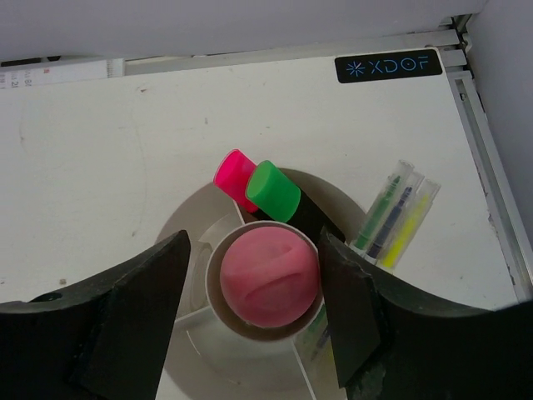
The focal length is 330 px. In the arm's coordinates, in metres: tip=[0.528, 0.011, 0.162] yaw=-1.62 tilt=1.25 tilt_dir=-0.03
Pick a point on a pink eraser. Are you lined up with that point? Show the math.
Pink eraser: pixel (269, 268)
Going straight down, the gripper lands at: (253, 241)
Gap right in the picture ≈ 0.009 m
Gap up in the picture ≈ -0.017 m
Picture right, in the arm's axes = (cos(yaw), sin(yaw)) = (cos(-1.62), sin(-1.62)) = (-0.049, -0.999)
Picture up, in the arm's axes = (-sin(yaw), cos(yaw)) = (0.999, -0.049)
Move = gap right * picture right + gap up * picture up = 0.009 * (-0.049, -0.999) + (-0.017) * (0.999, -0.049) = (-0.017, -0.008) m
Goal = tip + move = (0.528, 0.011) + (-0.017, -0.008) = (0.511, 0.003) m
Distance to move = sqrt((-0.017)^2 + (-0.008)^2) = 0.019 m
Lined up (within 0.02 m)? 0.019 < 0.02, so yes
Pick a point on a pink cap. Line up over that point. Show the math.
Pink cap: pixel (236, 170)
Going straight down, the gripper lands at: (253, 241)
Gap right in the picture ≈ -0.012 m
Gap up in the picture ≈ 0.048 m
Picture right, in the arm's axes = (cos(yaw), sin(yaw)) = (cos(-1.62), sin(-1.62)) = (-0.049, -0.999)
Picture up, in the arm's axes = (-sin(yaw), cos(yaw)) = (0.999, -0.049)
Move = gap right * picture right + gap up * picture up = -0.012 * (-0.049, -0.999) + 0.048 * (0.999, -0.049) = (0.049, 0.010) m
Goal = tip + move = (0.528, 0.011) + (0.049, 0.010) = (0.577, 0.021) m
Distance to move = sqrt(0.049^2 + 0.010^2) = 0.050 m
Lined up before moving (within 0.02 m)? 0.050 >= 0.02, so no
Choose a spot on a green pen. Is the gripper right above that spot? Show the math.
Green pen: pixel (380, 208)
Going straight down, the gripper lands at: (253, 241)
Gap right in the picture ≈ 0.069 m
Gap up in the picture ≈ 0.025 m
Picture right, in the arm's axes = (cos(yaw), sin(yaw)) = (cos(-1.62), sin(-1.62)) = (-0.049, -0.999)
Picture up, in the arm's axes = (-sin(yaw), cos(yaw)) = (0.999, -0.049)
Move = gap right * picture right + gap up * picture up = 0.069 * (-0.049, -0.999) + 0.025 * (0.999, -0.049) = (0.022, -0.070) m
Goal = tip + move = (0.528, 0.011) + (0.022, -0.070) = (0.550, -0.059) m
Distance to move = sqrt(0.022^2 + (-0.070)^2) = 0.073 m
Lined up (within 0.02 m)? 0.073 >= 0.02, so no
